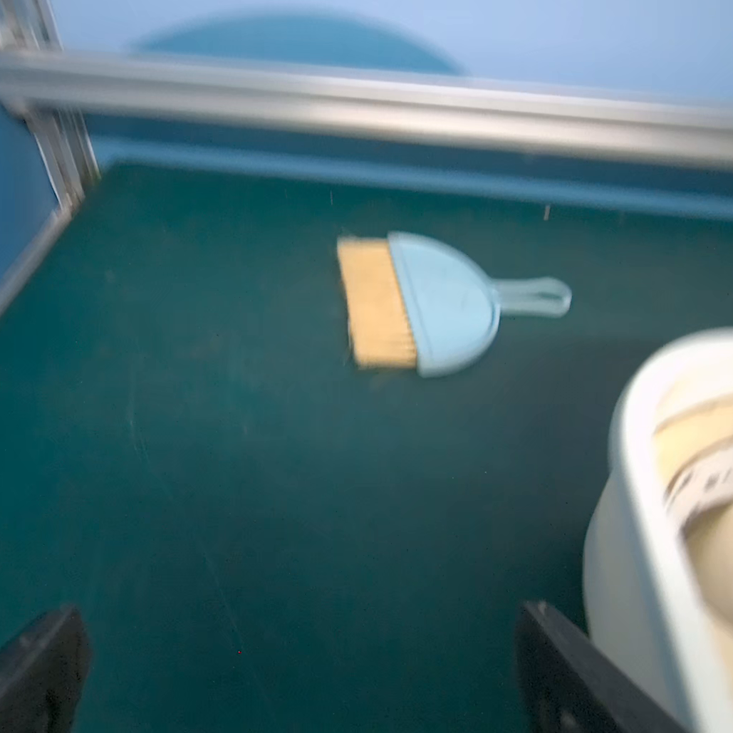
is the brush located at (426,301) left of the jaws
No.
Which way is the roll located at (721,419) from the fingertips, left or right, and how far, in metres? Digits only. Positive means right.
0.162
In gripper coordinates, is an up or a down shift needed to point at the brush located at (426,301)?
down
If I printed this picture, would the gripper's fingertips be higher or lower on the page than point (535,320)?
Lower.
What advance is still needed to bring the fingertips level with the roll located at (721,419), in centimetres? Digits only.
8.7
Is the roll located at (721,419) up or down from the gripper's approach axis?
down
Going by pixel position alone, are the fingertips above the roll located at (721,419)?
No.
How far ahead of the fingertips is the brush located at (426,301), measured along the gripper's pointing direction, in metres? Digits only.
0.219
